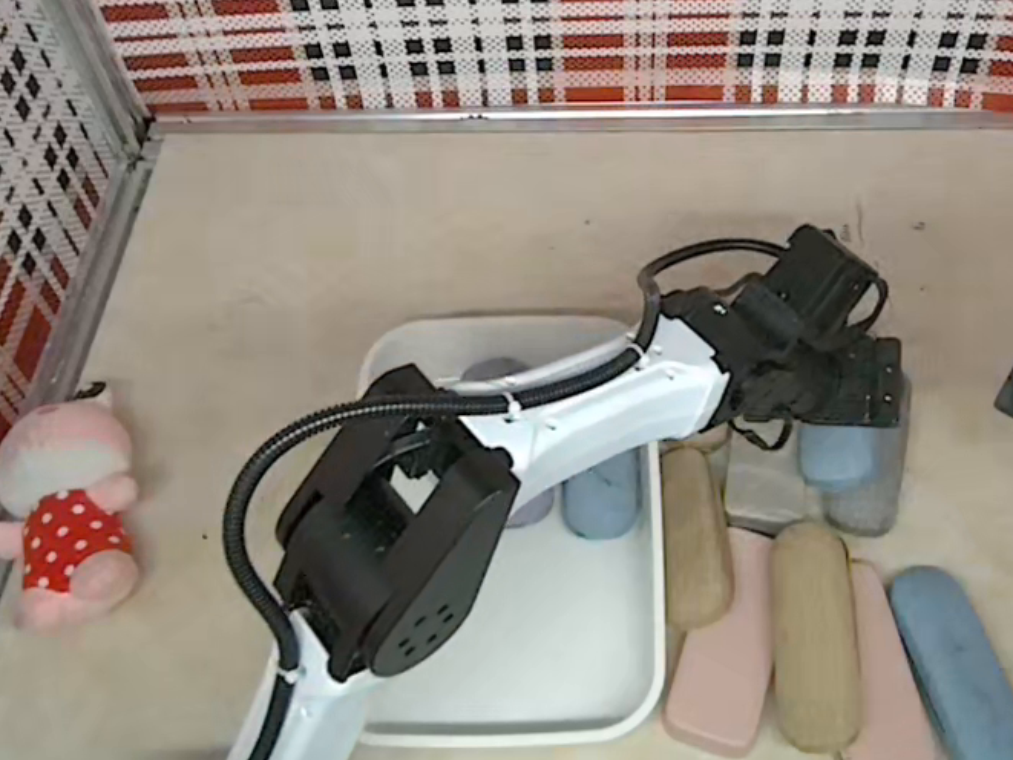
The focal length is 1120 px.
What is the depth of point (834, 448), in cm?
90.3
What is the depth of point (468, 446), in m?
0.549
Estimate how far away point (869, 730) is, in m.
0.801
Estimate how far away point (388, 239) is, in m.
1.129
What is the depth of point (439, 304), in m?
1.084
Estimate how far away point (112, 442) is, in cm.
90.6
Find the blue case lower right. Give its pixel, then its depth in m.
(984, 739), 0.813 m
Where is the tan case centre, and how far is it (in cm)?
(814, 587), 83.0 cm
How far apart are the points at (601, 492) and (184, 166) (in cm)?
61.2
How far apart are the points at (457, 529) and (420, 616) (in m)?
0.050
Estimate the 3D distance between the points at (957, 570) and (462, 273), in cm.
53.1
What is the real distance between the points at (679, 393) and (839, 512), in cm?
34.4
